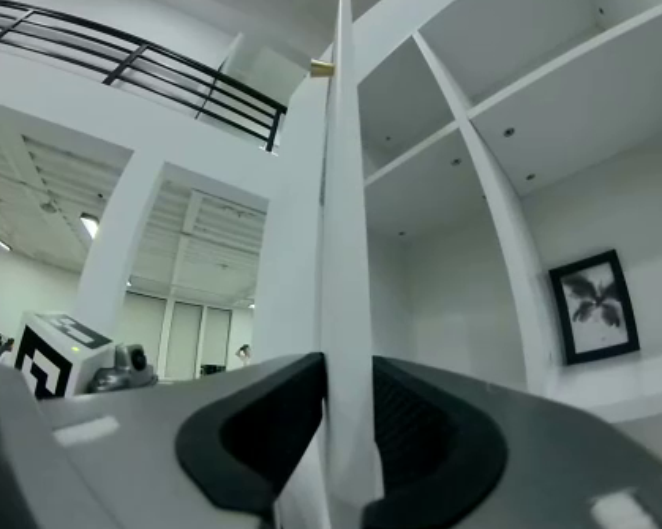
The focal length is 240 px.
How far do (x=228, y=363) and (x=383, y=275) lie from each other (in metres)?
6.876

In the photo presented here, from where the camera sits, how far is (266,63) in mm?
2704

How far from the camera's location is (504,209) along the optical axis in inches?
7.24

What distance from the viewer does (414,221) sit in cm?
45.9

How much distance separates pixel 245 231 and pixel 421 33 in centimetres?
251.0

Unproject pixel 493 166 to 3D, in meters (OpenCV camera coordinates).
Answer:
(0.186, -0.110, 0.223)

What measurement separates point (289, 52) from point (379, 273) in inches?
144.90

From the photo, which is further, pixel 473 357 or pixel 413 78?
pixel 413 78

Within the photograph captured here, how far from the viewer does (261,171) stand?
1693 mm

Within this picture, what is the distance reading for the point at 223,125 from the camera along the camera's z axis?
1.818 meters

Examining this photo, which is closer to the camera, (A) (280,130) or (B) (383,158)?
(B) (383,158)

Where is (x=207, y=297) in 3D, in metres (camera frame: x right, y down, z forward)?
(-2.837, 0.796, 5.207)

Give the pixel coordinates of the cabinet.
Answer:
(580, 79)

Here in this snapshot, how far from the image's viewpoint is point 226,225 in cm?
241.1

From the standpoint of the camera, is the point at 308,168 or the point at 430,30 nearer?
the point at 430,30

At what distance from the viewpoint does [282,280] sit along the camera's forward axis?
1190mm

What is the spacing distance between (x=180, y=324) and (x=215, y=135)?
5508 millimetres

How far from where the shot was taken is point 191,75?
165.2cm
